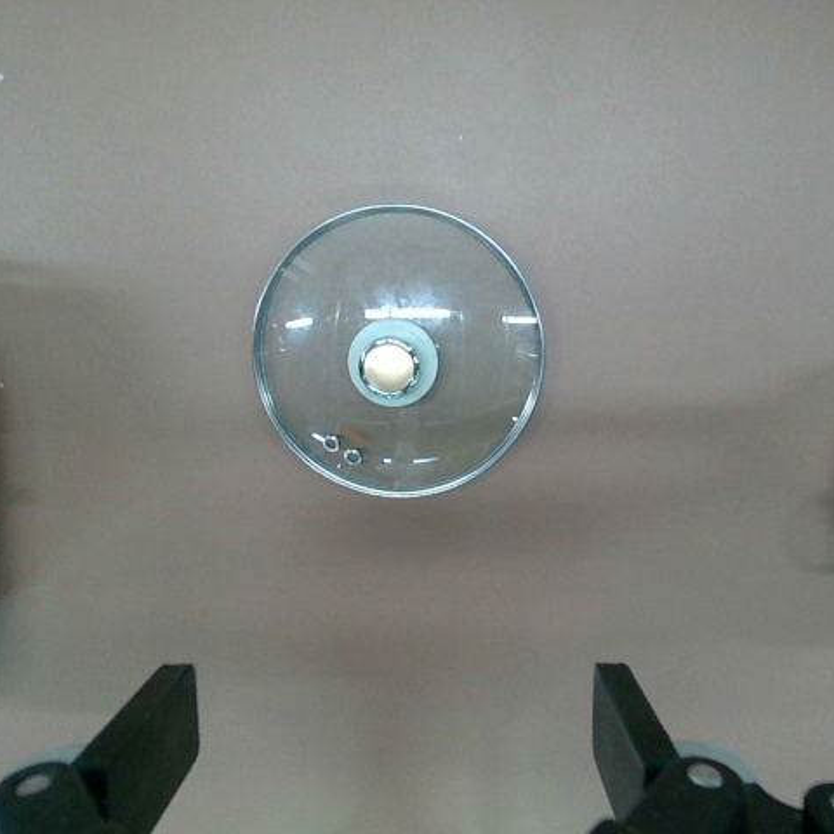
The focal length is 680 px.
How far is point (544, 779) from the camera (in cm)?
63.4
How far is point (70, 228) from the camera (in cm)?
54.0
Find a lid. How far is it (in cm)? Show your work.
Position in the image: (397, 330)
Opposite edges: (398, 205), (398, 496)
Apparent span = 496 − 205 = 291 px
True span ≈ 23.8 cm
Depth = focal length × true span / apparent span = 680 × 23.8 / 291 = 55.6 cm
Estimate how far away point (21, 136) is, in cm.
52.5
